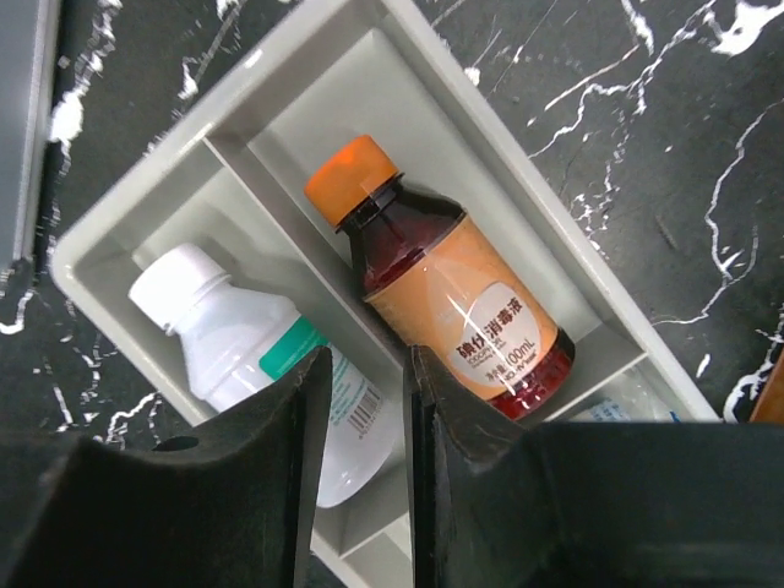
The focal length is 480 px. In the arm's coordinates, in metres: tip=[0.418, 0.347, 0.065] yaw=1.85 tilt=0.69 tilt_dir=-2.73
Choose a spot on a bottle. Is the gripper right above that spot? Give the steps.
Bottle: pixel (434, 278)
Where the gripper would land: (370, 344)
Error right in the picture ~ 0.019 m
Error up in the picture ~ 0.024 m
Picture right, in the arm's axes = (cos(yaw), sin(yaw)) = (cos(1.85), sin(1.85)) = (-0.276, 0.961)
Picture up, in the arm's axes = (-sin(yaw), cos(yaw)) = (-0.961, -0.276)
Move = error right * picture right + error up * picture up = 0.019 * (-0.276, 0.961) + 0.024 * (-0.961, -0.276) = (-0.028, 0.012) m
Target = tip + move = (0.418, 0.347) + (-0.028, 0.012) = (0.390, 0.359) m
Length of the move = sqrt((-0.028)**2 + 0.012**2) = 0.030 m
Lined up (within 0.02 m)? 0.030 >= 0.02, so no
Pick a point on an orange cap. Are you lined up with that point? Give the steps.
Orange cap: pixel (355, 172)
Where the gripper would land: (370, 344)
Error right in the picture ~ -0.004 m
Error up in the picture ~ 0.054 m
Picture right, in the arm's axes = (cos(yaw), sin(yaw)) = (cos(1.85), sin(1.85)) = (-0.276, 0.961)
Picture up, in the arm's axes = (-sin(yaw), cos(yaw)) = (-0.961, -0.276)
Move = error right * picture right + error up * picture up = -0.004 * (-0.276, 0.961) + 0.054 * (-0.961, -0.276) = (-0.051, -0.019) m
Target = tip + move = (0.418, 0.347) + (-0.051, -0.019) = (0.367, 0.328) m
Length of the move = sqrt((-0.051)**2 + (-0.019)**2) = 0.054 m
Lined up (within 0.02 m)? 0.054 >= 0.02, so no
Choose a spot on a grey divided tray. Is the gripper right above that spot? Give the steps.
Grey divided tray: pixel (349, 67)
Where the gripper would land: (370, 344)
Error right in the picture ~ -0.011 m
Error up in the picture ~ 0.092 m
Picture right, in the arm's axes = (cos(yaw), sin(yaw)) = (cos(1.85), sin(1.85)) = (-0.276, 0.961)
Picture up, in the arm's axes = (-sin(yaw), cos(yaw)) = (-0.961, -0.276)
Move = error right * picture right + error up * picture up = -0.011 * (-0.276, 0.961) + 0.092 * (-0.961, -0.276) = (-0.085, -0.036) m
Target = tip + move = (0.418, 0.347) + (-0.085, -0.036) = (0.333, 0.311) m
Length of the move = sqrt((-0.085)**2 + (-0.036)**2) = 0.092 m
Lined up (within 0.02 m)? 0.092 >= 0.02, so no
